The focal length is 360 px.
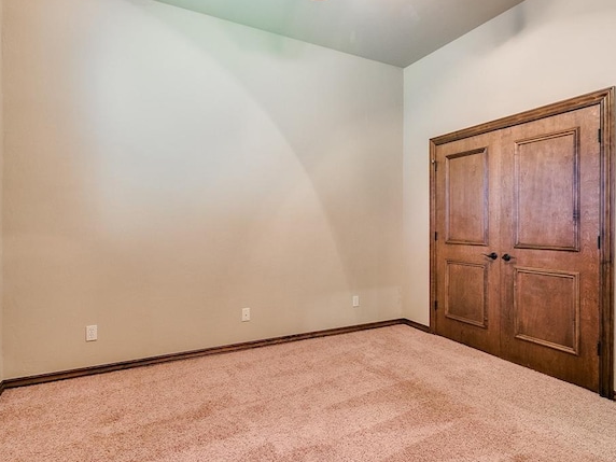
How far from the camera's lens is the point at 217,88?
3.23 metres

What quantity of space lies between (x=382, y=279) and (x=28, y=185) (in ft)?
11.0

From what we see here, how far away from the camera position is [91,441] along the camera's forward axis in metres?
1.91

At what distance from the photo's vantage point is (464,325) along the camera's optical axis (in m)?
3.46

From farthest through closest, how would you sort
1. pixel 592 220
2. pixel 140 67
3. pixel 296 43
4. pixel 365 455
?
pixel 296 43, pixel 140 67, pixel 592 220, pixel 365 455

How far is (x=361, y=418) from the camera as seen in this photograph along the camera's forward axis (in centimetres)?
210

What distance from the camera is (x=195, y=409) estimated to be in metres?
2.24

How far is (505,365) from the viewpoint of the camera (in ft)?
9.60

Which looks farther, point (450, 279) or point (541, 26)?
point (450, 279)

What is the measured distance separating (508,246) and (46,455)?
341 centimetres

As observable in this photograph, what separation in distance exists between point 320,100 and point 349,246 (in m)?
1.56

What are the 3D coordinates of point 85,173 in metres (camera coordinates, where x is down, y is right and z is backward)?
(-0.44, -1.70, -2.78)

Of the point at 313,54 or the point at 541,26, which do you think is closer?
the point at 541,26

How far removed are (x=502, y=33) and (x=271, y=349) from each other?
11.4 feet

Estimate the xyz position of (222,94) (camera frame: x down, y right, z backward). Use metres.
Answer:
(-1.23, -0.77, -3.26)

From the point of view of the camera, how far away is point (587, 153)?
8.24ft

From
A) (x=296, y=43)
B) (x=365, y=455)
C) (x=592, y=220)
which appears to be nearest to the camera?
(x=365, y=455)

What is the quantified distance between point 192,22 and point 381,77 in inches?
82.3

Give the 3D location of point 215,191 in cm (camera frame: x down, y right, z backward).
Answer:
(-36, -82, -324)

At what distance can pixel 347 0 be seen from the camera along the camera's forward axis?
9.58ft

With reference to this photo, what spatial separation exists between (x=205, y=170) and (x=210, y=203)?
288mm

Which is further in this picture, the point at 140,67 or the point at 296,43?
the point at 296,43

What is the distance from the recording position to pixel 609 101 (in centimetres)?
239
